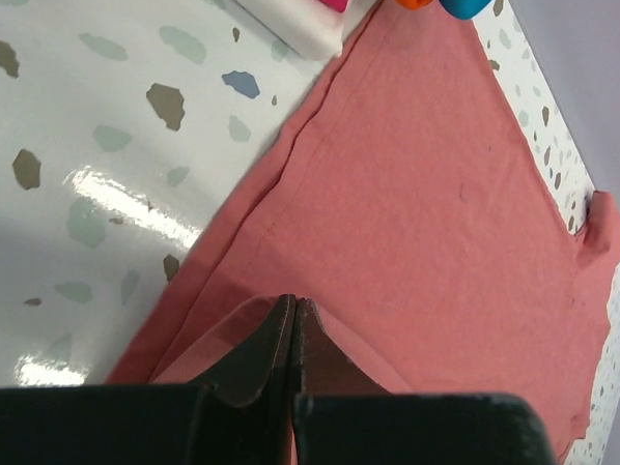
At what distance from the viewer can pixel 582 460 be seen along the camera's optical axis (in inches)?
23.98

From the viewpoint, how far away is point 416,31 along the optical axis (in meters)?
0.262

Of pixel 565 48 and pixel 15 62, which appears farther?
pixel 565 48

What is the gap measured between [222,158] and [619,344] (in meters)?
0.770

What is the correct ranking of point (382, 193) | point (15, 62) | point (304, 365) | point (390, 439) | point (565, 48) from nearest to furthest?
point (390, 439) → point (304, 365) → point (15, 62) → point (382, 193) → point (565, 48)

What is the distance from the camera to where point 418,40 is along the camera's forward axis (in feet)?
0.867

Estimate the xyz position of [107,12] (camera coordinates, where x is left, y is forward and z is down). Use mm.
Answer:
(77, 156, -84)

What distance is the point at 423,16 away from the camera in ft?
0.866

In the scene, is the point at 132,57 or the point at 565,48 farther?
the point at 565,48

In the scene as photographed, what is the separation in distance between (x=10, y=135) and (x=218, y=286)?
0.100 m

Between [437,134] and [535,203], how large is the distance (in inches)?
7.10

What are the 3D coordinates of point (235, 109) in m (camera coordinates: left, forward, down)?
(0.035, 0.192, -0.058)

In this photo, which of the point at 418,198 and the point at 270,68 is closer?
the point at 270,68

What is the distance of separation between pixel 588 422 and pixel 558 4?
592 mm

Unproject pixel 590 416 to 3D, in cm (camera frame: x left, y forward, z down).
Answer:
(-43.7, 60.9, 28.8)

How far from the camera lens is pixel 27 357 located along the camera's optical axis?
0.153 meters

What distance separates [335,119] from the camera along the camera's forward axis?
0.229 metres

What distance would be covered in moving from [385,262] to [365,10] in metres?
0.155

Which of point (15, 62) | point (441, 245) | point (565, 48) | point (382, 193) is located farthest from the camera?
point (565, 48)

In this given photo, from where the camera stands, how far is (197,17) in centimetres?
17.6

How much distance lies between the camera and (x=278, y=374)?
80mm

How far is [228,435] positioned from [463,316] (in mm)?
330

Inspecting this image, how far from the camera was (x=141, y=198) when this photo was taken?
6.74 inches
